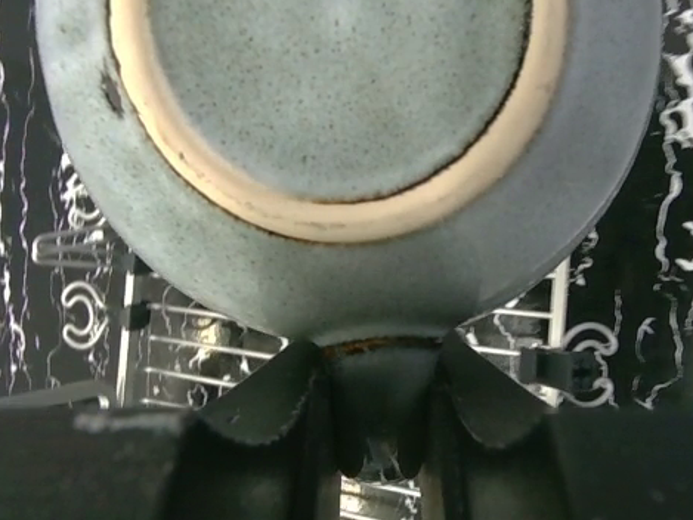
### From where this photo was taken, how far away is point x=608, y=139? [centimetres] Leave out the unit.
7.9

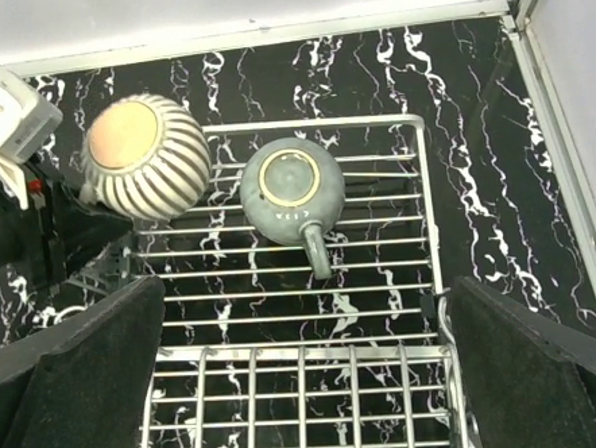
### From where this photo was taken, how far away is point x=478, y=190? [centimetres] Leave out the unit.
58.6

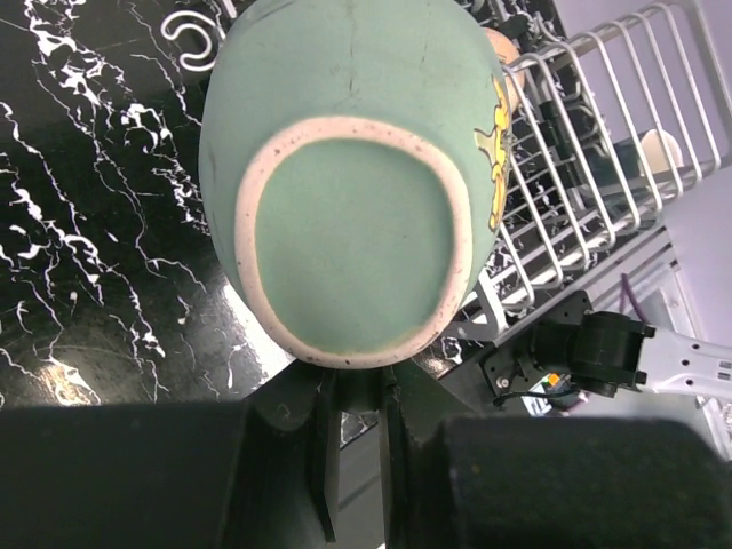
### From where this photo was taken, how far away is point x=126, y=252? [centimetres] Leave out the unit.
39.9

